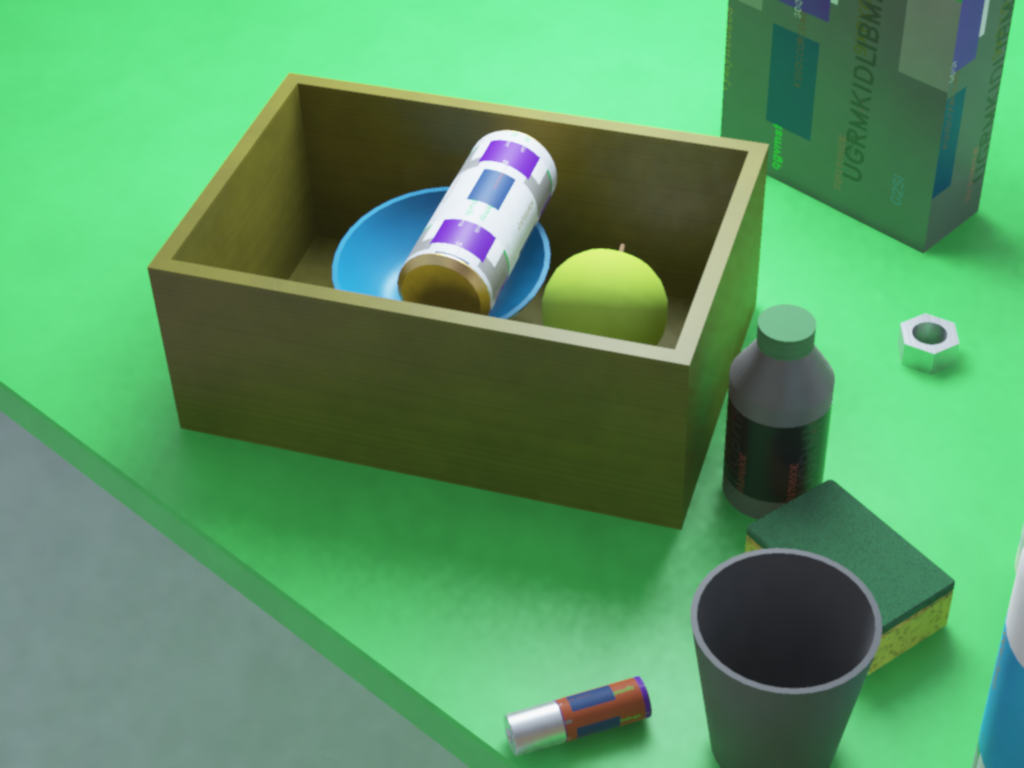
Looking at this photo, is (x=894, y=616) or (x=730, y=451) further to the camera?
(x=730, y=451)

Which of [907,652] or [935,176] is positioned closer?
[907,652]

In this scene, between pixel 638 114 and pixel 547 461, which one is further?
pixel 638 114

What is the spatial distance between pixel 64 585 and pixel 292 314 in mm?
1325

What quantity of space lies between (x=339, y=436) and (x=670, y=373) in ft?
0.690

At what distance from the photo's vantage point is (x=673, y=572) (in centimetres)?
97.2

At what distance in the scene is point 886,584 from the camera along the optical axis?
36.10 inches

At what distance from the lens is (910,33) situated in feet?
3.554

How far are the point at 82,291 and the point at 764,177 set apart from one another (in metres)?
0.437

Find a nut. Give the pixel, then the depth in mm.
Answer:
(925,335), 1099 mm

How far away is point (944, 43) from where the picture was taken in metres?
1.069

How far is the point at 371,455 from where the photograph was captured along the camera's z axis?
1032mm

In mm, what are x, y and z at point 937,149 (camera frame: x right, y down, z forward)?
(260, -143, 1114)

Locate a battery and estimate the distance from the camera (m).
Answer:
(577, 715), 0.880 m

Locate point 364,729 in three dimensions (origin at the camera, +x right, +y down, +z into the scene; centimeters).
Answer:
(-16.4, 38.4, 202.8)

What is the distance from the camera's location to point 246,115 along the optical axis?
1309mm

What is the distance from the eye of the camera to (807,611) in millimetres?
872

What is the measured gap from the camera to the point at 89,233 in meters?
1.210

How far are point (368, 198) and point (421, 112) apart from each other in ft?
0.271
